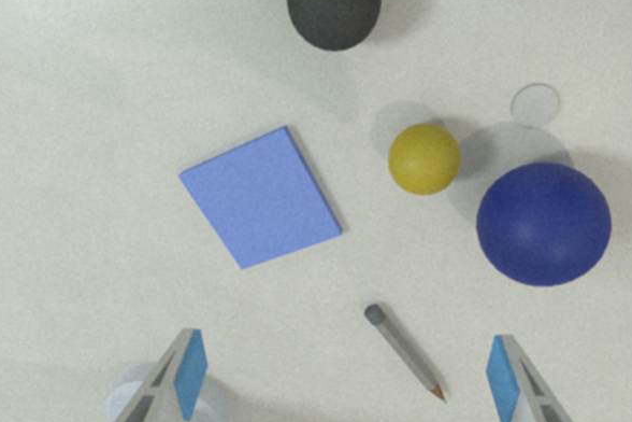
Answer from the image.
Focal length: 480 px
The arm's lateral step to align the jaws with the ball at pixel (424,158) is 3.2 centimeters right.
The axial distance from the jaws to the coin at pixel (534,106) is 11.4 centimeters.
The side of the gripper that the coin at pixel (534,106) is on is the right.
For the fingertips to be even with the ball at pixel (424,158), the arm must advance 8.9 centimeters.
